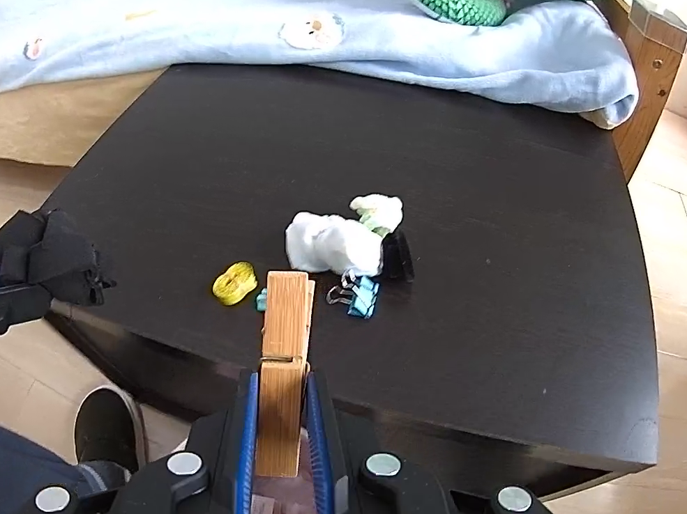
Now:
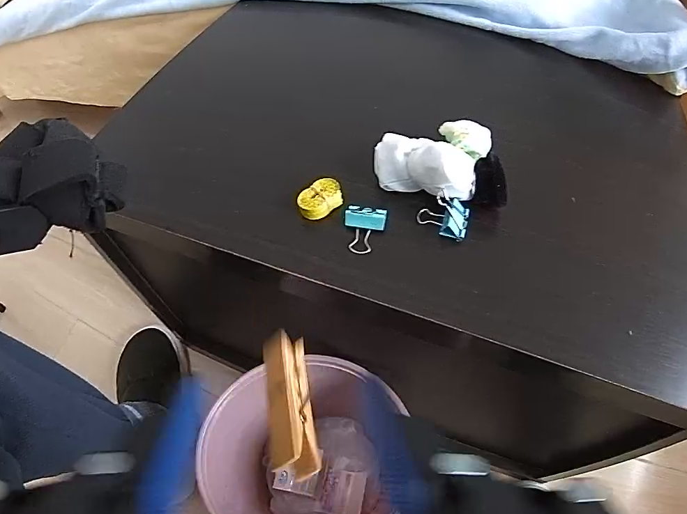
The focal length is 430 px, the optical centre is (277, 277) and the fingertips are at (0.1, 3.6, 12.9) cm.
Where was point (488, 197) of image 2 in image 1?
[396, 272]
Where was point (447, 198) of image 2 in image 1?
[354, 278]
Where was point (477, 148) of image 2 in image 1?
[385, 223]
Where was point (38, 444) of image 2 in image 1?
[2, 511]
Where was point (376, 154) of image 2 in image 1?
[287, 237]
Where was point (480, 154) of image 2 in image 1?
[388, 229]
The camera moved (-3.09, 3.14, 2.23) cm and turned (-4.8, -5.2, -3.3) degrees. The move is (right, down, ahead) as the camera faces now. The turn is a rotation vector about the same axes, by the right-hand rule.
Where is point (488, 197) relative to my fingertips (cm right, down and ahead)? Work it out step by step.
Match in image 1: (396, 272)
Lens distortion: too large to triangulate
Depth ≈ 25.3 cm
Right of the camera ≈ 13.8 cm
Down from the camera ≈ -5.2 cm
From the fingertips = (right, down, depth) - fingertips = (13.8, -5.2, 25.3) - (0.1, 3.6, 12.9) = (13.7, -8.8, 12.4) cm
Between the fingers? no
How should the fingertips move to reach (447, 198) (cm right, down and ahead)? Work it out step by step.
Match in image 1: (354, 278)
Lens distortion: too large to triangulate
Depth ≈ 26.2 cm
Right of the camera ≈ 11.1 cm
Down from the camera ≈ -5.1 cm
From the fingertips = (right, down, depth) - fingertips = (11.1, -5.1, 26.2) - (0.1, 3.6, 12.9) = (11.0, -8.7, 13.3) cm
Between the fingers? no
